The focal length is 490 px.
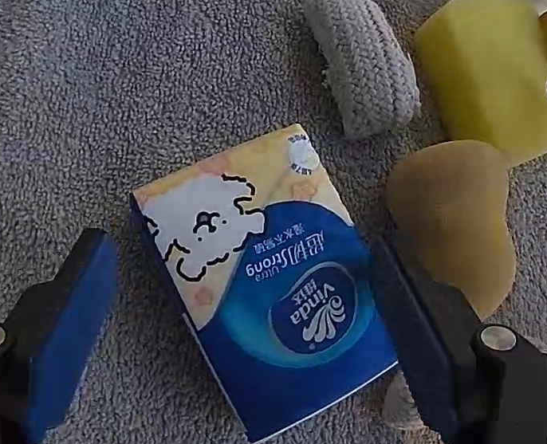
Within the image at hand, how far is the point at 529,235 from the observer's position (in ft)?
0.588

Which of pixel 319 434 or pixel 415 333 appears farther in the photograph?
pixel 319 434

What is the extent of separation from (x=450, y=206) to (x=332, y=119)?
54 mm

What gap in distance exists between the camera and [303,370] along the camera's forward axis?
122 mm

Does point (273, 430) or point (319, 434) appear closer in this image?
point (273, 430)

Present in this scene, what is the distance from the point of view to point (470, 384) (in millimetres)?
76

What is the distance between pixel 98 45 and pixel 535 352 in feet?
0.504

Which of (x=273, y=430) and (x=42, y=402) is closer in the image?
(x=42, y=402)

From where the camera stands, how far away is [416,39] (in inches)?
6.75

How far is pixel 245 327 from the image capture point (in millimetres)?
121

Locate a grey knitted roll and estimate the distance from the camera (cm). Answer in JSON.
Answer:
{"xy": [360, 63], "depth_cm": 15.1}

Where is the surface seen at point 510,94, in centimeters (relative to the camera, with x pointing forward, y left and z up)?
(15.8, -8.6, 4.2)

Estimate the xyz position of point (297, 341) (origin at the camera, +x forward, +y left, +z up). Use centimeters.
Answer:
(12.3, -0.6, -3.1)

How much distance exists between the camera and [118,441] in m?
0.131

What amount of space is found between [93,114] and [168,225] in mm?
52

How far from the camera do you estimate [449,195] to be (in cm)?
13.6

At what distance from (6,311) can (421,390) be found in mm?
113

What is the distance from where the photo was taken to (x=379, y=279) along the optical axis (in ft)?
0.381

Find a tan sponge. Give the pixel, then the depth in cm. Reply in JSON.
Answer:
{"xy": [451, 218], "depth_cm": 13.6}

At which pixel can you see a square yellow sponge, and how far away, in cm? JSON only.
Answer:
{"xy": [483, 75], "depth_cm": 15.6}
